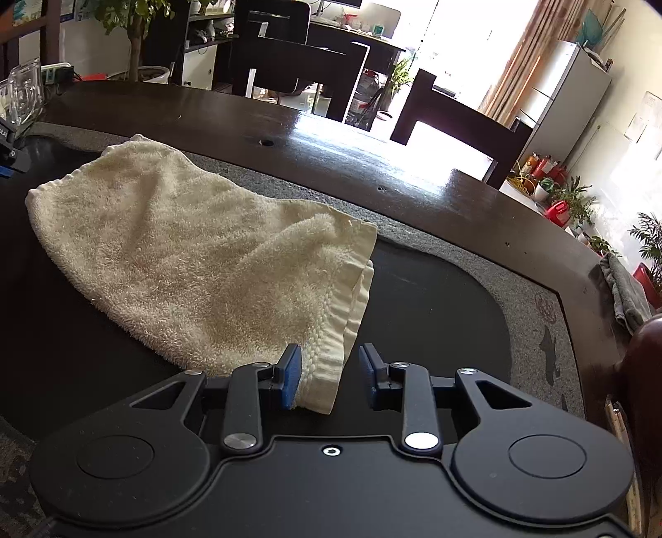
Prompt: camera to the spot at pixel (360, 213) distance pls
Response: 0.31 m.

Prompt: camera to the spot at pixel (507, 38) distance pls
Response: 2.13 m.

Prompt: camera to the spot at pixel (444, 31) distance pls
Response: 2.30 m.

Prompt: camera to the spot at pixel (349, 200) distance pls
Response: 0.32 m.

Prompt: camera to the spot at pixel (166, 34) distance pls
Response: 1.05 m.

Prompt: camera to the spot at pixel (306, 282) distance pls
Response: 0.21 m.

